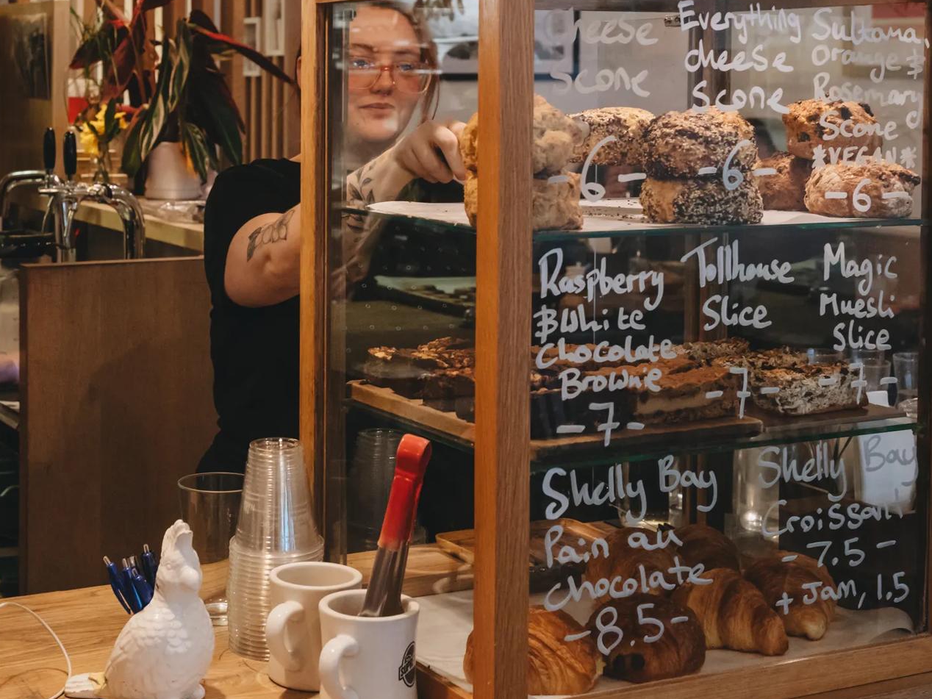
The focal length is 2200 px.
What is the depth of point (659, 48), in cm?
151.3
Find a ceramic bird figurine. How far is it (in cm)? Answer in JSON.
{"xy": [160, 639], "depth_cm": 151.6}
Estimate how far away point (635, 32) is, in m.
1.500
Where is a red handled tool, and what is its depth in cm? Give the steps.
Position in the image: (396, 528)
Opposite edges: (376, 616), (416, 435)
Size in the image = sqrt((416 - 376)^2 + (616 - 435)^2) = 185 px
Actual size: about 12.8 cm
Depth = focal length * actual size / size in the image = 2200 * 12.8 / 185 = 152.2 cm
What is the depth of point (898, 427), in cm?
164.5
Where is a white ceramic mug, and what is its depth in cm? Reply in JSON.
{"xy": [367, 664], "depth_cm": 149.8}
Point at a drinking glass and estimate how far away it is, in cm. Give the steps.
Position in the image: (212, 528)
Opposite edges: (209, 474), (219, 625)
Size in the image = sqrt((219 - 209)^2 + (625 - 474)^2) = 151 px
Actual size: about 11.6 cm
Depth = focal length * actual size / size in the image = 2200 * 11.6 / 151 = 169.0 cm
